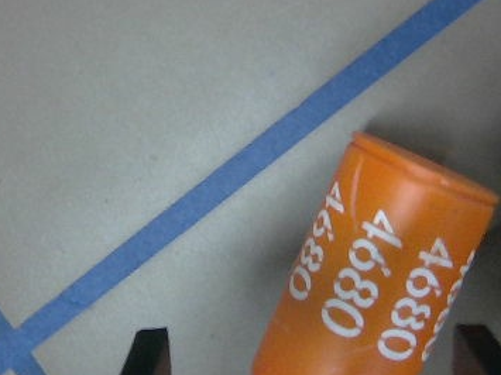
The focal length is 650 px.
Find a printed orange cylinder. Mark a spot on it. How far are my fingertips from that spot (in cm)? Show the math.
Where the fingertips would meet: pixel (308, 356), depth ≈ 16.0 cm
Printed orange cylinder: pixel (400, 226), depth ≈ 17.3 cm
Ahead = object depth − fingertip depth = 17.3 − 16.0 = 1.3 cm
Right of the fingertips ≈ 2.5 cm
Down from the fingertips ≈ -3.0 cm
Straight-line distance = √(ahead² + right² + down²) = √(1.3² + 2.5² + (-3.0)²) = 4.1 cm
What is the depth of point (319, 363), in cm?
17.9
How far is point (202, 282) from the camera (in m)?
0.229
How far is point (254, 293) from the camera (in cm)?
22.7
